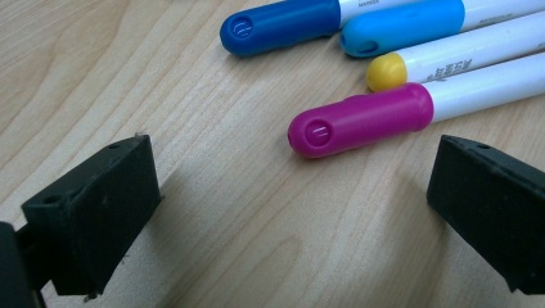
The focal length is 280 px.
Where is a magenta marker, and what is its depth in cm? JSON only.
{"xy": [345, 125], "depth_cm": 8.8}
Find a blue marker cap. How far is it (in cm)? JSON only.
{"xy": [265, 28], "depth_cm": 10.6}
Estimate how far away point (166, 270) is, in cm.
8.6
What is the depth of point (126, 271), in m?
0.085
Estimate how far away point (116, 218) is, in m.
0.066
